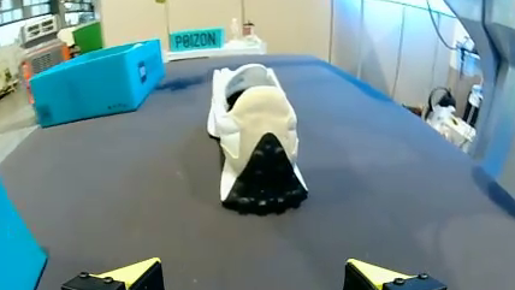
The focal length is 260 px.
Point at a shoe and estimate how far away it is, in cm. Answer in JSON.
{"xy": [253, 122], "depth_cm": 22.0}
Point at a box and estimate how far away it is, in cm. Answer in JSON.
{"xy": [106, 82], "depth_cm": 47.7}
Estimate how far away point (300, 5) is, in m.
1.940
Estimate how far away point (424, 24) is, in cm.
193.8
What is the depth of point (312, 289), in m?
0.184
